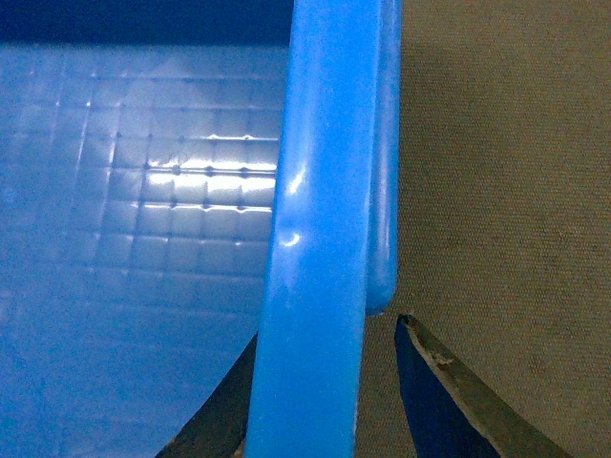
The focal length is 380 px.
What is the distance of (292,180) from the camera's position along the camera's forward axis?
6.7 cm

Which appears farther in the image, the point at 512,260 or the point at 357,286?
the point at 512,260

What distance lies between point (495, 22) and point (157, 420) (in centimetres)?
33.7

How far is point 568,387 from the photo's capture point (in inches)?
8.46

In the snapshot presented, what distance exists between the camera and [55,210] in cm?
23.4

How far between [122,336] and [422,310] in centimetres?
17.4

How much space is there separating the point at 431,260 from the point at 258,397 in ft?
0.615

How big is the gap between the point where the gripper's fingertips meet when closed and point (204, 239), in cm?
14.6

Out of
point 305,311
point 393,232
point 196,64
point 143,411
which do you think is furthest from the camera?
point 196,64

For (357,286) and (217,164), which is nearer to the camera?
(357,286)

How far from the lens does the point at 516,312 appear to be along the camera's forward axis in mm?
224

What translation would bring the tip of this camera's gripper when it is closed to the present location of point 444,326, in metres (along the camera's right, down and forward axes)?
(0.068, 0.030, 0.122)

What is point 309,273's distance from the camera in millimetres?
65

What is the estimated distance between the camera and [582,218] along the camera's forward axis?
0.769 feet

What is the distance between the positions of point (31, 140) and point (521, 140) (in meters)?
0.319

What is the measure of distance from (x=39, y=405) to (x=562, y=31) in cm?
40.9

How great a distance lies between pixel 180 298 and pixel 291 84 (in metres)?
0.178

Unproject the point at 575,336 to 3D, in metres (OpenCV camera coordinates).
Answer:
(0.152, 0.058, 0.220)

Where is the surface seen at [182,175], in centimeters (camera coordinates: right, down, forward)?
(-8.0, -3.8, 23.5)

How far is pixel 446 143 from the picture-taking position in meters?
0.248

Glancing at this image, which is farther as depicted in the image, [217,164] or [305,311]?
[217,164]

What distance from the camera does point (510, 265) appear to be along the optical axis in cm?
23.0

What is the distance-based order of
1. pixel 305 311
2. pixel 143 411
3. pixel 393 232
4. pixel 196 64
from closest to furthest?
pixel 305 311 → pixel 393 232 → pixel 143 411 → pixel 196 64

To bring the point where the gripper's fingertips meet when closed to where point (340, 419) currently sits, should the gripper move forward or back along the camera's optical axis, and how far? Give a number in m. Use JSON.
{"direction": "back", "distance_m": 0.039}

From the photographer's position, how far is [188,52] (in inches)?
9.98

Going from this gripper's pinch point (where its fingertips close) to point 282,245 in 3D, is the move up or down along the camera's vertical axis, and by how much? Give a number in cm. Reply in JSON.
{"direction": "up", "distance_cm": 2.1}

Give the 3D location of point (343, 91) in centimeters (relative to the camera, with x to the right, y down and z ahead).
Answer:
(0.5, -2.6, 6.9)
